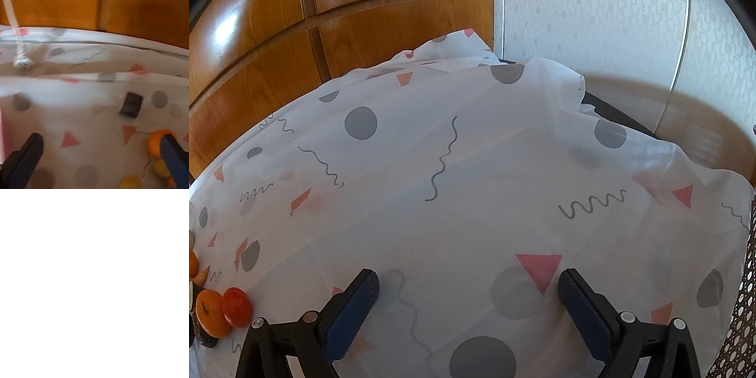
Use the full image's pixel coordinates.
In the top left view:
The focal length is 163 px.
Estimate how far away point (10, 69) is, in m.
0.26
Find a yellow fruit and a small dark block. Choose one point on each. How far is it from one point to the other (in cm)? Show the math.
Yellow fruit: pixel (130, 187), depth ≈ 15.3 cm
Small dark block: pixel (131, 104), depth ≈ 21.5 cm
Offset in the image plane ≈ 8.8 cm
Depth offset = 21.5 − 15.3 = 6.2 cm
Distance = √(offset in the image plane² + depth offset²) = √(8.8² + 6.2²) = 10.8 cm
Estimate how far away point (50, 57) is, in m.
0.30
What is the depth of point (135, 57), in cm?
30.6
